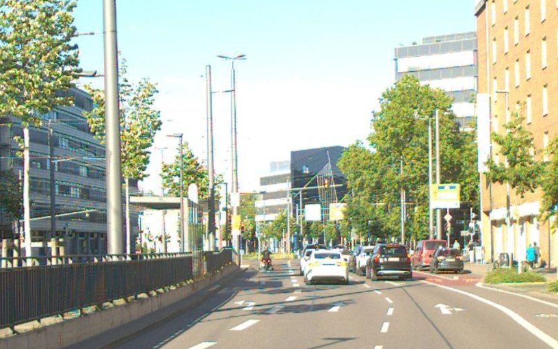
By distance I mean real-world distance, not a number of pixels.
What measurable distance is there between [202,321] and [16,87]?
886 centimetres

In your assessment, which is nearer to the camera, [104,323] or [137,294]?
[104,323]

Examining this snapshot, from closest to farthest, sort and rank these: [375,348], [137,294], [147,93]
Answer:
[375,348] → [137,294] → [147,93]

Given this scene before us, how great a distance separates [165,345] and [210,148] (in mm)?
35014

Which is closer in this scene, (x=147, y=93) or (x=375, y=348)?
(x=375, y=348)

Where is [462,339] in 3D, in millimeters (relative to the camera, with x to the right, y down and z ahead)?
(3432, 2937, 20597)

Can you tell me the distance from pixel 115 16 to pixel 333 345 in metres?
8.86

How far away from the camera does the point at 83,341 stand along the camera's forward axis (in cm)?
1762

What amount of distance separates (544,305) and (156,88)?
13.3 m

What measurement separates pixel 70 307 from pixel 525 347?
7830 millimetres

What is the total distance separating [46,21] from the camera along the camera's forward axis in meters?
17.8

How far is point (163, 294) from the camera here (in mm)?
27474

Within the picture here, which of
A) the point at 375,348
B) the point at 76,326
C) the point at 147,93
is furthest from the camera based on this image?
the point at 147,93

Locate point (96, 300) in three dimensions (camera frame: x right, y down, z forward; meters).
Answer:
(-3.25, 2.14, 19.52)

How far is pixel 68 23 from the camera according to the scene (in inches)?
730

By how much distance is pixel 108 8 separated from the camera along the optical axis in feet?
78.1

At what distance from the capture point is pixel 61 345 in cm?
1627

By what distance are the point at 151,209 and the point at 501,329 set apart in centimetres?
2028

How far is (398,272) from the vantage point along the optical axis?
53.0 metres

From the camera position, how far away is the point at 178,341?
1974 cm

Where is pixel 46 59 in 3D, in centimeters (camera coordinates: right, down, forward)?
(-376, -177, 1786)

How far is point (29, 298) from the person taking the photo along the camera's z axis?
49.2 feet

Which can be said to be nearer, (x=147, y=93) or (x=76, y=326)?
(x=76, y=326)
